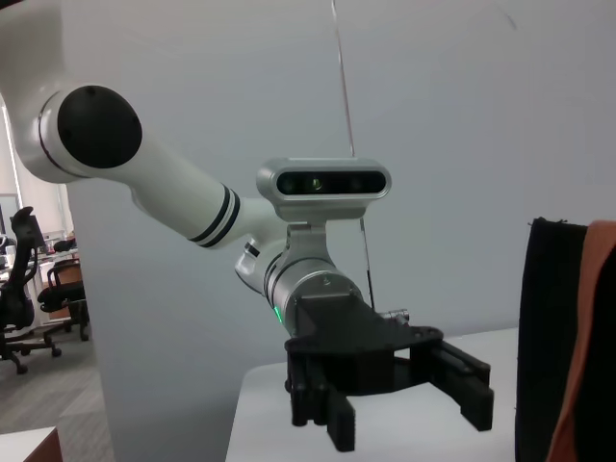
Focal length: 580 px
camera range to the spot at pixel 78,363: 144 inches
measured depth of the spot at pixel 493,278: 34 inches
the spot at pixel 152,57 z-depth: 31 inches
